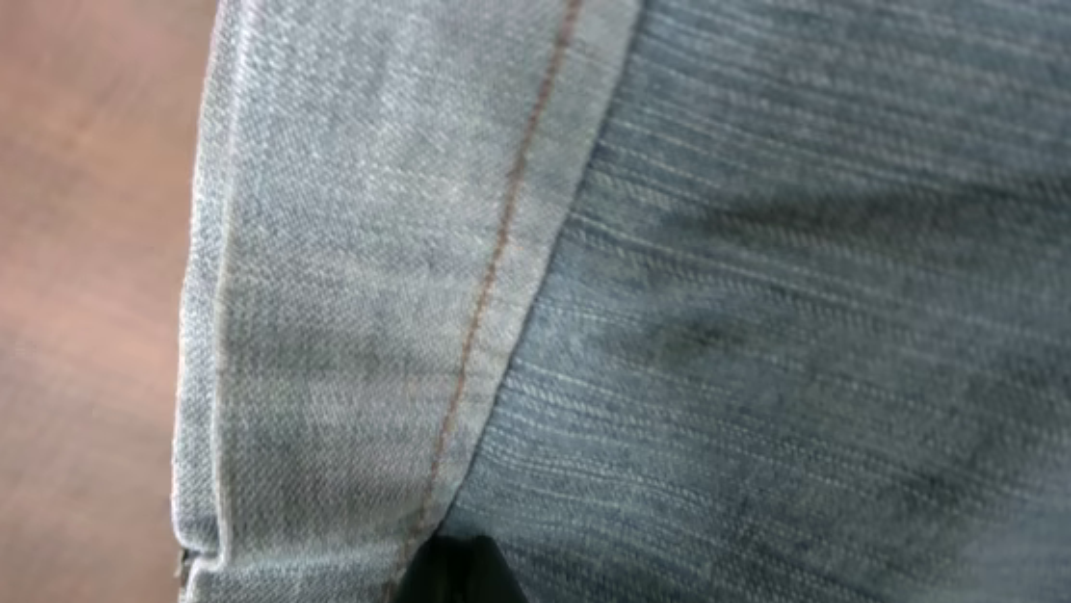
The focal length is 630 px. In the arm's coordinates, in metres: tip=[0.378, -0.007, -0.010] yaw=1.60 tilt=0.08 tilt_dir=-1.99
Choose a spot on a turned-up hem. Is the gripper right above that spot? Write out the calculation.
Turned-up hem: at (349, 388)
Spot straight below the gripper: (458, 570)
Gap right in the picture ~ -0.013 m
Gap up in the picture ~ 0.032 m
Picture right, in the arm's axes = (cos(yaw), sin(yaw)) = (cos(1.60), sin(1.60)) = (-0.029, 1.000)
Picture up, in the arm's axes = (-sin(yaw), cos(yaw)) = (-1.000, -0.029)
Move = gap right * picture right + gap up * picture up = -0.013 * (-0.029, 1.000) + 0.032 * (-1.000, -0.029) = (-0.032, -0.014) m
New position = tip + move = (0.378, -0.007) + (-0.032, -0.014) = (0.346, -0.021) m
Distance to move = sqrt((-0.032)**2 + (-0.014)**2) = 0.035 m
Lined up (within 0.02 m)? 0.035 >= 0.02, so no
